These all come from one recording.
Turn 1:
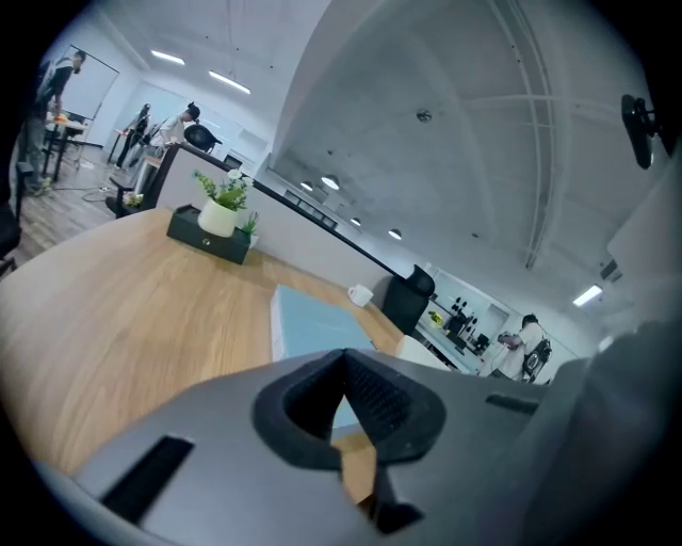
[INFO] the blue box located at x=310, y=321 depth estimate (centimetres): 31
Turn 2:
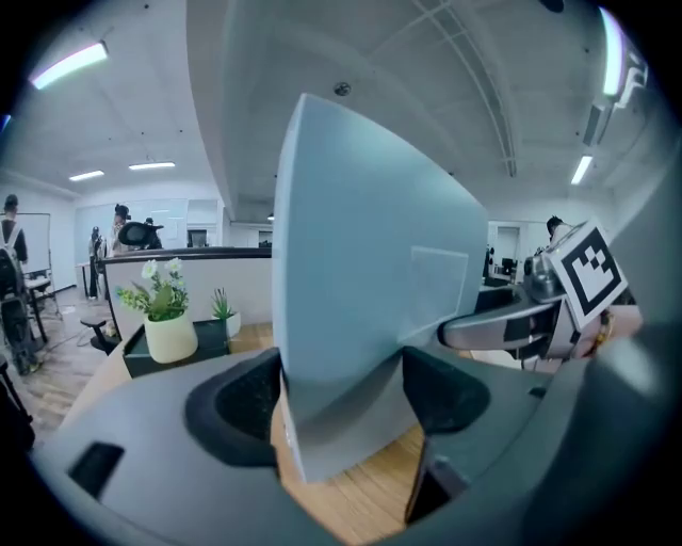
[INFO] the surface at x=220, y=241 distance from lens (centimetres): 384
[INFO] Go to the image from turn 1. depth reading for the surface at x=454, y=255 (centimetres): 448
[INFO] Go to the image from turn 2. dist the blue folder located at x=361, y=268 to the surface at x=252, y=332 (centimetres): 52
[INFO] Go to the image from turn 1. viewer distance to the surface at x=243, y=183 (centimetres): 38
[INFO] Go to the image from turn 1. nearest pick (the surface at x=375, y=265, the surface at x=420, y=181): surface at x=375, y=265
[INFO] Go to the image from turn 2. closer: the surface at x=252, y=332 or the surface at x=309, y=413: surface at x=309, y=413
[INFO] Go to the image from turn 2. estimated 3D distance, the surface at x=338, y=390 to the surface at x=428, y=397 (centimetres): 4
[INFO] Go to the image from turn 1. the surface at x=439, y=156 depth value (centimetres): 239
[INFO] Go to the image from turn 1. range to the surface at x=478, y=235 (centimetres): 360
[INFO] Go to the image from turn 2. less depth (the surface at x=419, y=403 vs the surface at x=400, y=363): surface at x=419, y=403
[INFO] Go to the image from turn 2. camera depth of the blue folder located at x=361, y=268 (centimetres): 7
